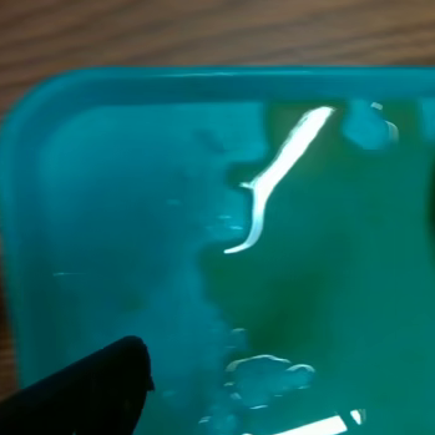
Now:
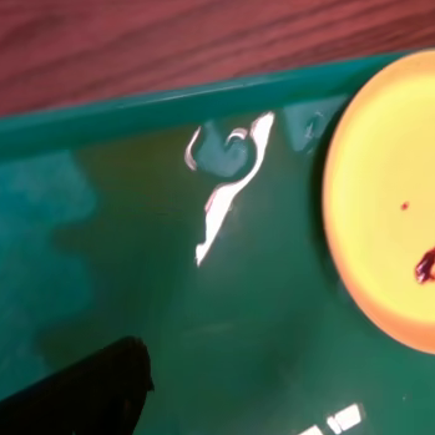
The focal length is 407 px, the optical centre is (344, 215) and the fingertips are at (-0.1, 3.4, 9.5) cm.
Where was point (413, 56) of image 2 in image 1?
out of view
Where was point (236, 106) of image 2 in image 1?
[385, 92]
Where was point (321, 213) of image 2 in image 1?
out of view
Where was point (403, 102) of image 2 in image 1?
out of view
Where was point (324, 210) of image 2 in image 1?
out of view
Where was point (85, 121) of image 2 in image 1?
[276, 81]
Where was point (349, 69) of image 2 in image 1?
out of view
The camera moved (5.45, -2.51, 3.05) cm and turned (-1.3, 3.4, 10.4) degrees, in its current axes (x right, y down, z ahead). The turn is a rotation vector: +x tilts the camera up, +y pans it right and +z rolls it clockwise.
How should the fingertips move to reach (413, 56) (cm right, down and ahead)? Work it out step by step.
In image 1: out of view, so can't triangulate
Estimated depth ≈ 23.9 cm
Right of the camera = (x − centre x) × depth ÷ focal length = (413 − 344) × 23.9 ÷ 407 = 4.1 cm
Down from the camera = (y − centre y) × depth ÷ focal length = (56 − 215) × 23.9 ÷ 407 = -9.3 cm
Offset = (right, down, depth) − fingertips = (4.1, -9.3, 23.9) − (-0.1, 3.4, 9.5) = (4.2, -12.7, 14.4) cm
Between the fingers? no
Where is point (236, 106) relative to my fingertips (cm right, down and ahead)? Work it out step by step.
In image 1: (385, 92)
Lens distortion: small
Corrected for the turn = (385, 92) rotated by (1.3, -3.4, -10.4) degrees = (337, 79)
Parallax in x = 337 − 236 = 101 px
Pixels from centre = 337 − 344 = -7 px
Depth = (focal length × move right − pixels from centre × move ahead) ÷ parallax = (407 × 5.45 − (-7) × 3.05) ÷ 101 = (2218.15 − (-21.35)) ÷ 101 = 2239.5 ÷ 101 = 22.2 cm
Right of the camera = (x − centre x) × depth ÷ focal length = (236 − 344) × 22.2 ÷ 407 = -5.9 cm
Down from the camera = (y − centre y) × depth ÷ focal length = (106 − 215) × 22.2 ÷ 407 = -5.9 cm
Offset = (right, down, depth) − fingertips = (-5.9, -5.9, 22.2) − (-0.1, 3.4, 9.5) = (-5.8, -9.3, 12.7) cm
Between the fingers? no
